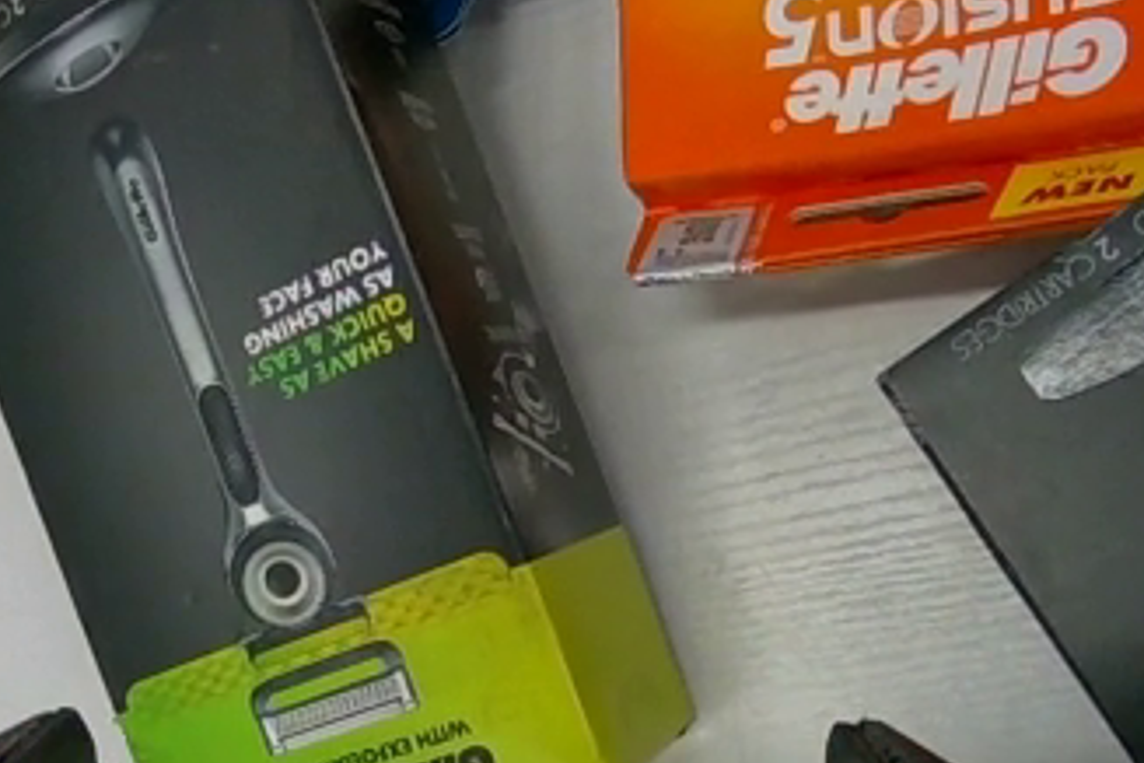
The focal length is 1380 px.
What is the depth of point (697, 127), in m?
0.263
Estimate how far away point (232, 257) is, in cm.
24.8
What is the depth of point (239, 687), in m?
0.262
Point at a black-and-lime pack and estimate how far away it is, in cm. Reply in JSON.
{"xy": [351, 565], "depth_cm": 24.9}
